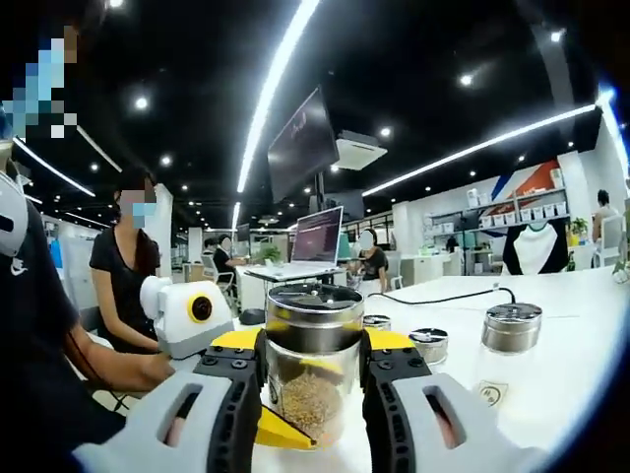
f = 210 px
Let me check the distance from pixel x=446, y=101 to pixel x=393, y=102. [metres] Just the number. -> 0.84
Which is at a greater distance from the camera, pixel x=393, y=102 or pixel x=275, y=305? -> pixel x=393, y=102
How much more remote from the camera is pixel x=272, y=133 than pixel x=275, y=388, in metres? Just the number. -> 2.97
